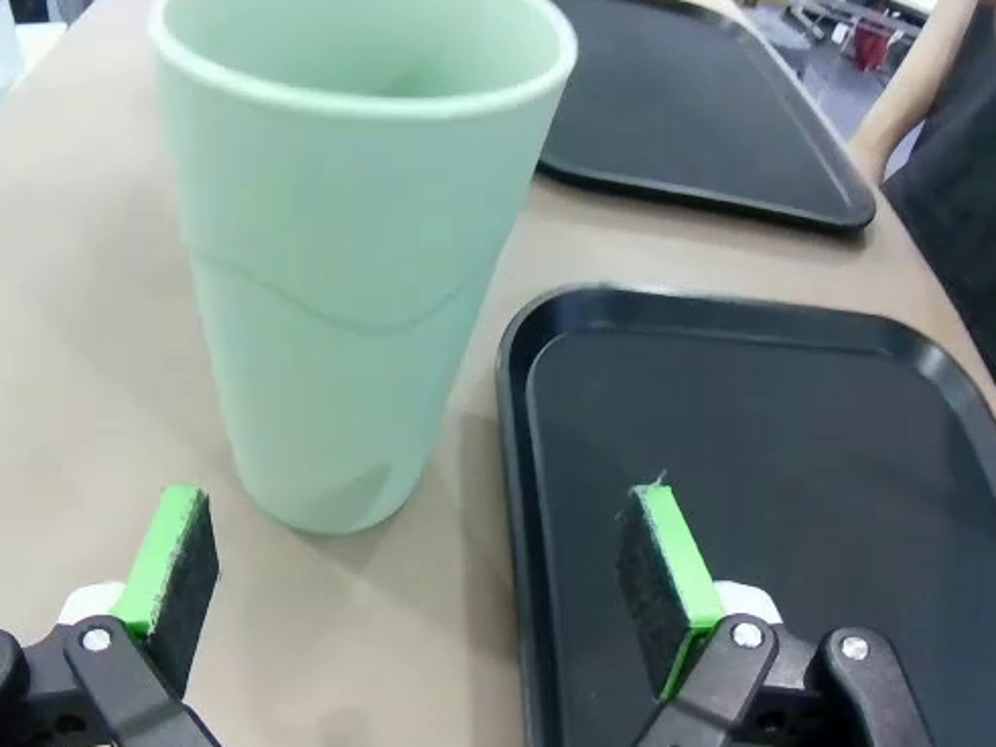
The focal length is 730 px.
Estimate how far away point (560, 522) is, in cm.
24.3
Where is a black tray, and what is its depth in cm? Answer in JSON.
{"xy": [836, 461], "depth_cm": 27.6}
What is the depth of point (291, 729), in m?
0.187
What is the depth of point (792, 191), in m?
0.423
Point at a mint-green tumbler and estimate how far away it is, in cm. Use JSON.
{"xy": [416, 143], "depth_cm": 11.7}
